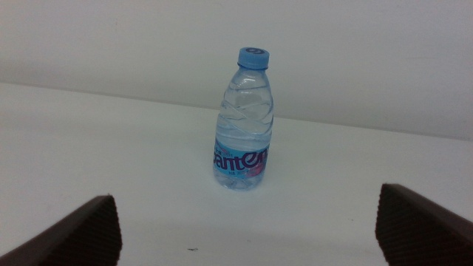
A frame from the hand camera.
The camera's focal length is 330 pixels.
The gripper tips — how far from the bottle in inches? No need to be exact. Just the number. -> 9
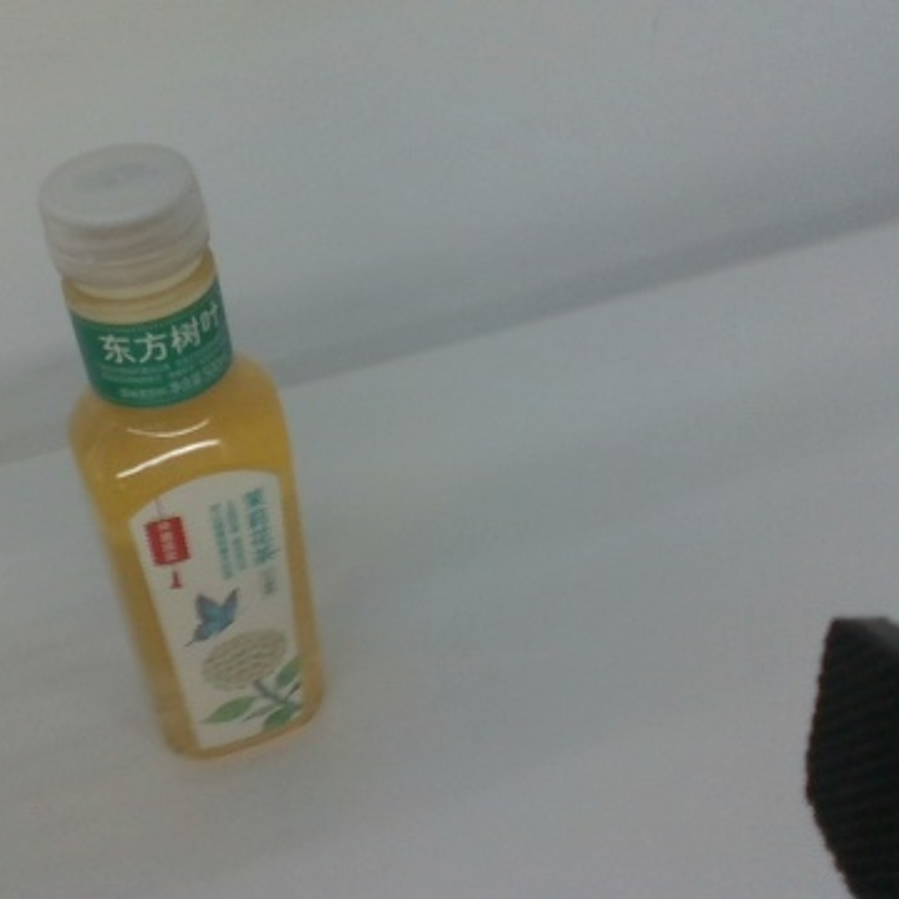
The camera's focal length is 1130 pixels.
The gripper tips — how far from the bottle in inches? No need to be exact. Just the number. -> 8
